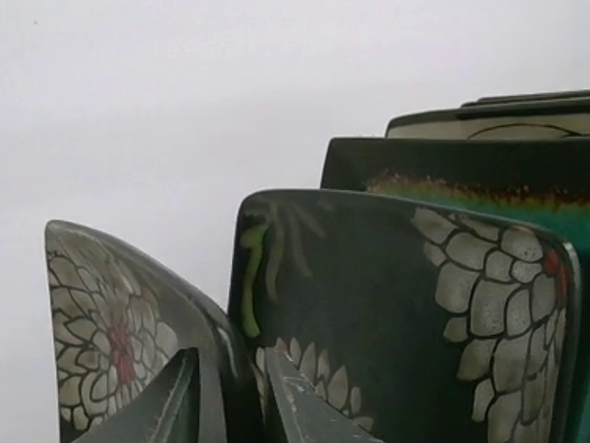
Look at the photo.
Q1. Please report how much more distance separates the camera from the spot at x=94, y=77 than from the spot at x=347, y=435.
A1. 352 mm

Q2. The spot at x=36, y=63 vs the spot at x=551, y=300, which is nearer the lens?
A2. the spot at x=551, y=300

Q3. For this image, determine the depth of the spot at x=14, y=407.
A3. 444 mm

